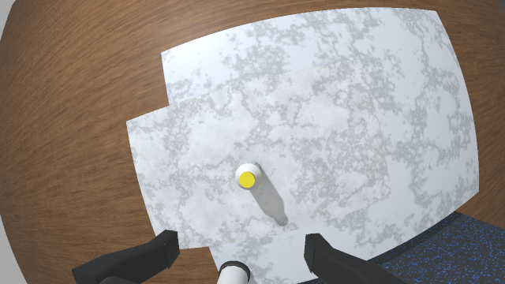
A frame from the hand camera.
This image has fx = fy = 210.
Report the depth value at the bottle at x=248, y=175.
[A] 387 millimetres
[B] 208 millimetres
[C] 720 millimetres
A
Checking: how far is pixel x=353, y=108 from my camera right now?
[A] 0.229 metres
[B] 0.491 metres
B
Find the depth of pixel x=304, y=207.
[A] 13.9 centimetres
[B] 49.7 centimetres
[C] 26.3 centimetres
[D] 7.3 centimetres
B
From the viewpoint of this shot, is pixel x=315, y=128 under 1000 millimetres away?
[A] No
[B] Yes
B
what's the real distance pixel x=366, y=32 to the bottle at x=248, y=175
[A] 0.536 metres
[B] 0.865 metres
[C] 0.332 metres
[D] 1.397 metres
A
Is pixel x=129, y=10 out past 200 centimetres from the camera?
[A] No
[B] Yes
A
